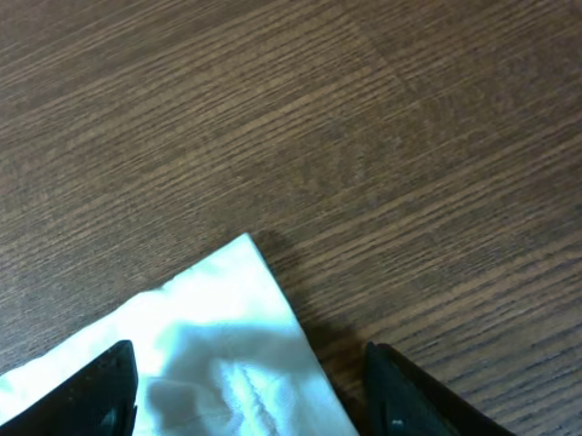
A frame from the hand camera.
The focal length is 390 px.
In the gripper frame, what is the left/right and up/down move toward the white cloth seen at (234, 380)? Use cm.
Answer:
left: 1 cm / down: 1 cm
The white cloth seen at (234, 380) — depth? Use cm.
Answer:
10 cm
